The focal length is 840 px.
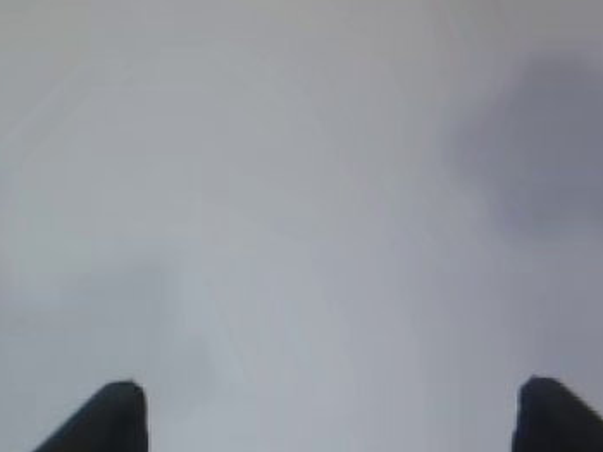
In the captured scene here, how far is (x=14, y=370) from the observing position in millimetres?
344

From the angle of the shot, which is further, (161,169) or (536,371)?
(161,169)

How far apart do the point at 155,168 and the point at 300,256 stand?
7.2 centimetres

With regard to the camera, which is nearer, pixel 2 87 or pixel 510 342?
pixel 510 342

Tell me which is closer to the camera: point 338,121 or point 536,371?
point 536,371

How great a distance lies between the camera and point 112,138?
1.169ft

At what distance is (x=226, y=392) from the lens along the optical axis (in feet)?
1.077

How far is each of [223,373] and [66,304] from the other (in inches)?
2.81

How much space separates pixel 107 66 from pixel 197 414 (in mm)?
151

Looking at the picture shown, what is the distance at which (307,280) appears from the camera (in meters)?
0.332

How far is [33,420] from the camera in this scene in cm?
33.9

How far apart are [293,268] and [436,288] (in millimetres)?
56

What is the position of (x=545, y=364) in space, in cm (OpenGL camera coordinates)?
(9.0, -5.1, -31.2)

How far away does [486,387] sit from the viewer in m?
0.314

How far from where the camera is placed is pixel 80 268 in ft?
1.141

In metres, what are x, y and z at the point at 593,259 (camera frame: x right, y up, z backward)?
(0.109, -0.013, -0.316)

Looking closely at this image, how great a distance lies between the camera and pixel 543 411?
10.5 centimetres

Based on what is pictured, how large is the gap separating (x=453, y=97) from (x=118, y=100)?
140 mm

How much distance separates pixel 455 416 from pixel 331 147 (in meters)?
0.115

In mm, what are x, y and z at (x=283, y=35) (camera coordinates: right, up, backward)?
(-8, 80, -353)

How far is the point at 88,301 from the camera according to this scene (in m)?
0.344
